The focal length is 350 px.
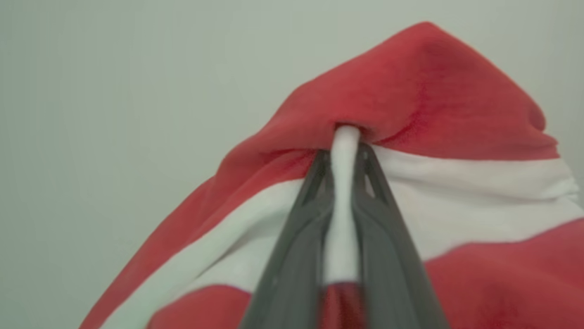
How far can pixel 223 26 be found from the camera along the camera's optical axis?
16.46 inches

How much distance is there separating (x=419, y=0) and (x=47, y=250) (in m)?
0.55

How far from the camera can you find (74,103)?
41.2 cm

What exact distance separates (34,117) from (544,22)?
657mm

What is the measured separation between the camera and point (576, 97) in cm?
45.2

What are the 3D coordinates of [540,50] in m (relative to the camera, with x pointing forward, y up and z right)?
(0.429, 0.162, 0.353)

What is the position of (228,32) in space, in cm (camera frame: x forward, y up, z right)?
(42.0, 16.2, -7.8)

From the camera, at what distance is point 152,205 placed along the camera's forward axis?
44.6 centimetres

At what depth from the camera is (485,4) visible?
0.42 m

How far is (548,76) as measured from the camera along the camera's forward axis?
0.44m

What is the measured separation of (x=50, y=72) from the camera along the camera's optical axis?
0.41m

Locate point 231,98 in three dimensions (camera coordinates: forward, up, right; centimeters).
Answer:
(43.6, 8.3, -7.5)

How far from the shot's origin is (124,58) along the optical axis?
416 millimetres

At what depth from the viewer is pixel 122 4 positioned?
0.41 m

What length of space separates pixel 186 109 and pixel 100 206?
0.504 feet

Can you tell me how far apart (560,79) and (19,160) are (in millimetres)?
709

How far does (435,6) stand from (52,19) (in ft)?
1.52

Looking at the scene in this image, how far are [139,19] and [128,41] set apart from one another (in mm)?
30
